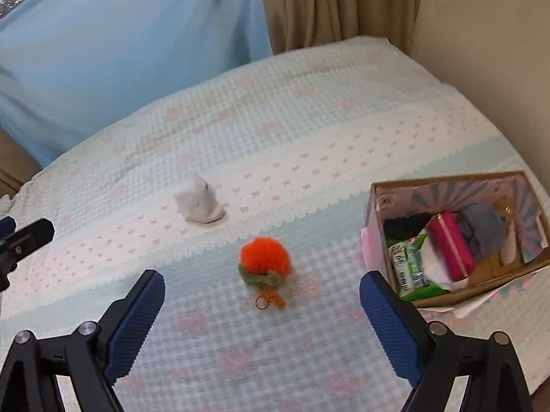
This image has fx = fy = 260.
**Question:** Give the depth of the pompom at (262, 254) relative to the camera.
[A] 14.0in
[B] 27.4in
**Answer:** [A] 14.0in

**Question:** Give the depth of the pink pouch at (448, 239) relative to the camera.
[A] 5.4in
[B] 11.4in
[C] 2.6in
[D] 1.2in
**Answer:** [B] 11.4in

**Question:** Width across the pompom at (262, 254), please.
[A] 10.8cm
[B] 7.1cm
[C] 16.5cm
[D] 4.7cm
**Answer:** [B] 7.1cm

